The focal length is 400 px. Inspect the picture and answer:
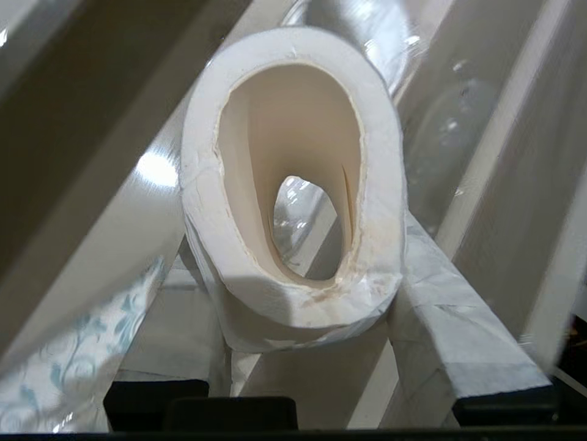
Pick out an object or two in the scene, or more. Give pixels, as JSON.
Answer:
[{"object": "white toilet paper roll", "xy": [293, 183]}]

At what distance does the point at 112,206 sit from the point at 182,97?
0.388ft

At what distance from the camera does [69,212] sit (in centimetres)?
31.5

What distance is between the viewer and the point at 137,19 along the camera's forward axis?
1.158 feet

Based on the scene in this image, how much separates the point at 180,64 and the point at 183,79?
0.016m

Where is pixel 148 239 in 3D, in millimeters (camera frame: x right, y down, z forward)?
(-124, 16, 332)

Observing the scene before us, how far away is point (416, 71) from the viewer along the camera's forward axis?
41.0 centimetres

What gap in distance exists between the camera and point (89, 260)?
0.315m

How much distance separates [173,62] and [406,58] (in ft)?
0.752

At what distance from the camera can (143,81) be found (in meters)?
0.350

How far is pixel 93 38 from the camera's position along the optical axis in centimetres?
33.6

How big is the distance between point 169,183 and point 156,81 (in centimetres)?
9.5

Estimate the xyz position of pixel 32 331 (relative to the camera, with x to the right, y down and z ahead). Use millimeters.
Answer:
(-205, 87, 295)

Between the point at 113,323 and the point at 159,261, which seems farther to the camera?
the point at 159,261

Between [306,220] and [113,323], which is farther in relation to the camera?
[306,220]

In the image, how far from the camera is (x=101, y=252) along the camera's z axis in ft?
1.046

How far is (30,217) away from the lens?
30.5 cm
